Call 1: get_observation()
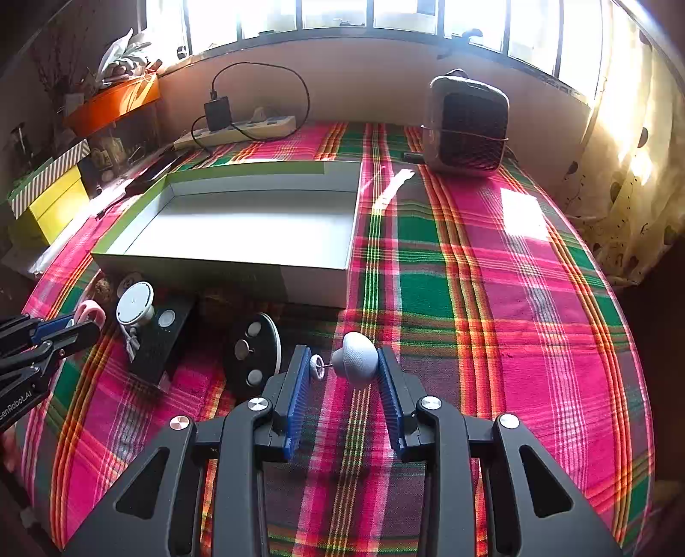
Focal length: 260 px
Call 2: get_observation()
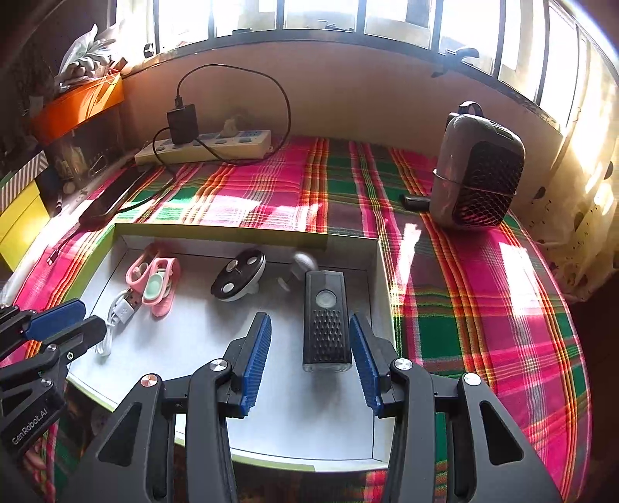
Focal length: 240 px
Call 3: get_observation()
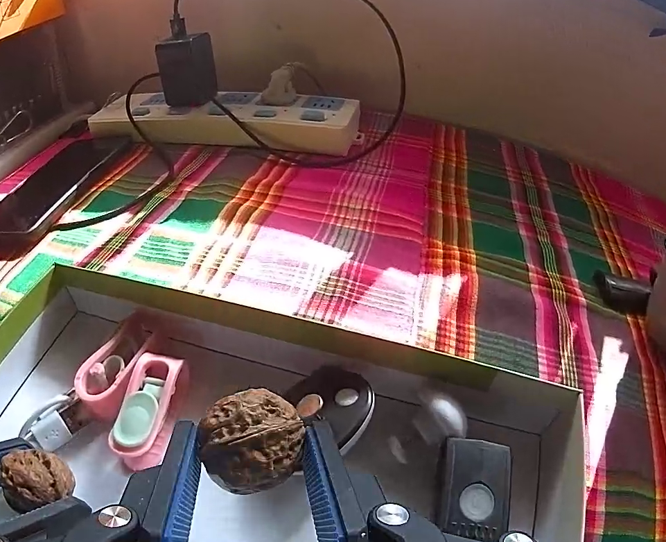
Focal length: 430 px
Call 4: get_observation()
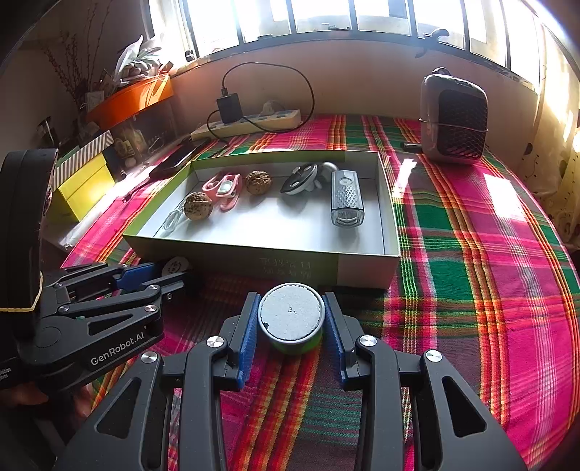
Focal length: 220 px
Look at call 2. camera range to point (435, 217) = 24 centimetres.
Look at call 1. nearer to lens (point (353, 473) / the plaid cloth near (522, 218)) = Point (353, 473).
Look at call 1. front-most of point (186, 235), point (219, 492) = Point (219, 492).
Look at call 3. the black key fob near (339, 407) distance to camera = 14 centimetres.
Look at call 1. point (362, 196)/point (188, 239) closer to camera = Point (188, 239).
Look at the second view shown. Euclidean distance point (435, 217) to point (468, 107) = 14 centimetres.
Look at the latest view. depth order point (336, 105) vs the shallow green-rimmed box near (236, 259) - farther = Point (336, 105).
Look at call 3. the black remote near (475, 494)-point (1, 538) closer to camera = Point (1, 538).
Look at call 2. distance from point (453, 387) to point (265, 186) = 27 centimetres.
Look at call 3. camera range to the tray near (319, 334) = 16 centimetres.
